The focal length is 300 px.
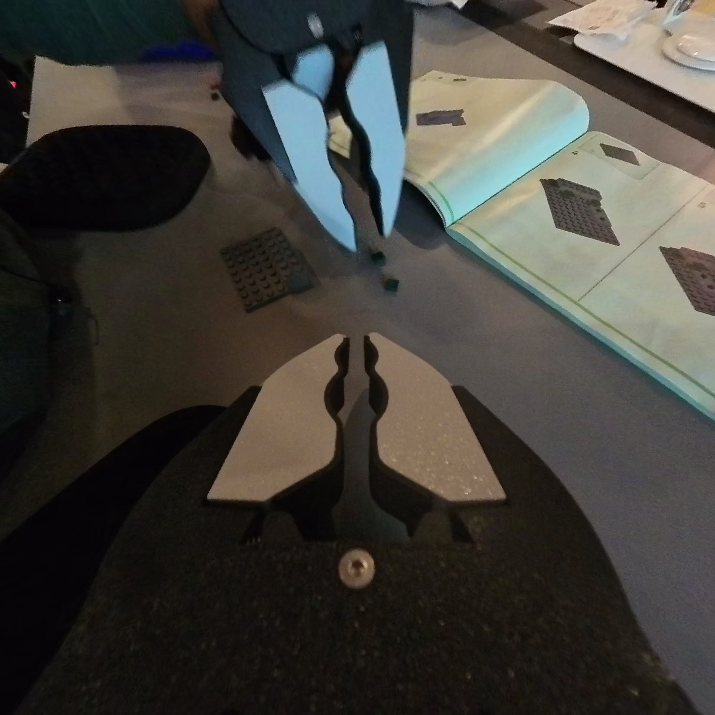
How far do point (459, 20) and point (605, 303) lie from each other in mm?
470

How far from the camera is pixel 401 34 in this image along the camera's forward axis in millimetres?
151

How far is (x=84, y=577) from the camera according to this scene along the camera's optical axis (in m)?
0.124

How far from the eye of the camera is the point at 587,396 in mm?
164

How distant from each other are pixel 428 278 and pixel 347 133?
0.192m

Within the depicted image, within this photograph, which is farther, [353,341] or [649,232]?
[649,232]

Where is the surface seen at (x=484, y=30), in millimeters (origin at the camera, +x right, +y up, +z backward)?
(162, 417, -382)

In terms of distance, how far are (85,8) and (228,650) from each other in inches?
13.06

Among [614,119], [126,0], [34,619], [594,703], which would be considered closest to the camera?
[594,703]

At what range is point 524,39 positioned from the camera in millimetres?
364

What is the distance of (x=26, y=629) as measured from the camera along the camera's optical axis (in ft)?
0.384

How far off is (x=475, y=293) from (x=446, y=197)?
0.078m

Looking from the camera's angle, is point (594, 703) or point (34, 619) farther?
point (34, 619)

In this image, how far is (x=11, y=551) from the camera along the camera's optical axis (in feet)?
0.428

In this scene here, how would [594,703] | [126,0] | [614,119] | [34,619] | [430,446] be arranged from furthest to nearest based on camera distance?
[614,119]
[126,0]
[34,619]
[430,446]
[594,703]

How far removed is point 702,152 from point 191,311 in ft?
1.394

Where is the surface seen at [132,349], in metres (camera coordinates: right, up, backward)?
(-0.148, 0.005, -0.198)

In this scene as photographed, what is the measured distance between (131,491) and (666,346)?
0.949ft

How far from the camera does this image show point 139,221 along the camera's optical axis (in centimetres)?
24.6

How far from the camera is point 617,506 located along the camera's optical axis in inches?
5.52

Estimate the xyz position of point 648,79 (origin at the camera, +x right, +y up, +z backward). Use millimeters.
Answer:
(289, 277, -299)

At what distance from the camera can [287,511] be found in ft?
0.216

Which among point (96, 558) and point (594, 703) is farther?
point (96, 558)
